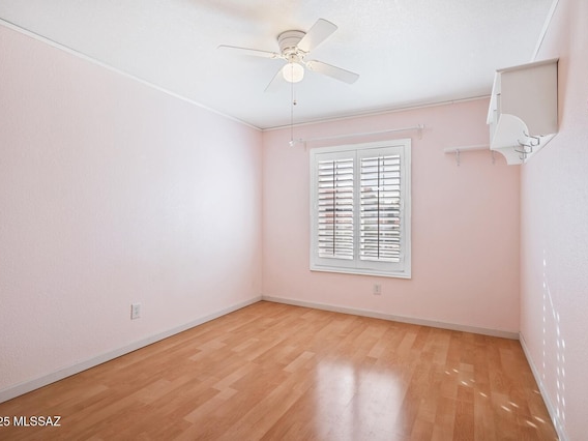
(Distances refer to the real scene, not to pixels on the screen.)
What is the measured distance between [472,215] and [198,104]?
3.29m

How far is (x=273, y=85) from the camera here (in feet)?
8.61

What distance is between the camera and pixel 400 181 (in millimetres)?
3849

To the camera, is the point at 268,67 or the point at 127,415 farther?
the point at 268,67

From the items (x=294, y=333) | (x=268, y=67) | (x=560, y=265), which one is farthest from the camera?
(x=294, y=333)

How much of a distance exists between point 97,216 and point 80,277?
0.51 meters

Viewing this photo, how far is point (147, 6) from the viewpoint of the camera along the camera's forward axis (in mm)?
2075

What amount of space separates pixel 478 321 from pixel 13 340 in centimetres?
407

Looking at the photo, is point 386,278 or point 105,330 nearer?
point 105,330

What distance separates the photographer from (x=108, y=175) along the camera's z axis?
290 centimetres

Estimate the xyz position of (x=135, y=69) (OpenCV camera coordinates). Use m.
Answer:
(-1.41, -1.34, 2.96)

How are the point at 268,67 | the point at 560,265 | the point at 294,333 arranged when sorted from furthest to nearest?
the point at 294,333 → the point at 268,67 → the point at 560,265

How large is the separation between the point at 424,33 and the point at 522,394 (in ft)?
8.69

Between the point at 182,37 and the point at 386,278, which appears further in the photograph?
the point at 386,278

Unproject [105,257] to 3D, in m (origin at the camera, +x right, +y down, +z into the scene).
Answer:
(-1.62, 0.32, 2.87)

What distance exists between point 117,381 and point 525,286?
3529mm

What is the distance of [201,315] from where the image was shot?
385cm

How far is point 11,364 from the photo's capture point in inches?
91.0

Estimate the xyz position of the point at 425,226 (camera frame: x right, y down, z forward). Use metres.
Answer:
(1.52, 0.07, 3.72)

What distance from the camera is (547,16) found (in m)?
2.08

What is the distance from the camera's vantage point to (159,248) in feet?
11.0

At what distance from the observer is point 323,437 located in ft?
6.12

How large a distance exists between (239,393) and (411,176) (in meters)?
2.88
